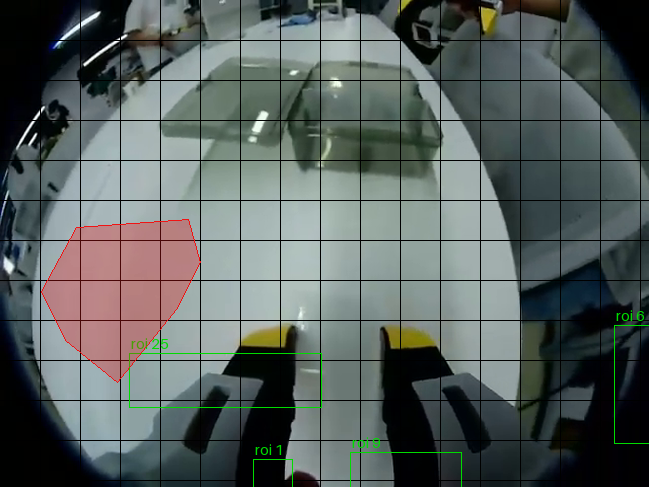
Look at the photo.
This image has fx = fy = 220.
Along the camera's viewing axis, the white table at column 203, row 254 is 5.9 inches out.
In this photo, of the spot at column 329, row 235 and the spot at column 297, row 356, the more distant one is the spot at column 329, row 235.
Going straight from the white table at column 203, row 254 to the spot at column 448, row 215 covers 8.0 inches.
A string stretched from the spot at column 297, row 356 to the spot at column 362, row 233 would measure 3.8 inches.
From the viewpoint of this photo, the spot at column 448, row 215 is 6.4 inches away.
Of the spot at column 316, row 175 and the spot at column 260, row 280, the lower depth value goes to the spot at column 260, row 280.
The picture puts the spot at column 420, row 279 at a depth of 5.5 inches.
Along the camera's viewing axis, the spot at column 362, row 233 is 6.1 inches out.
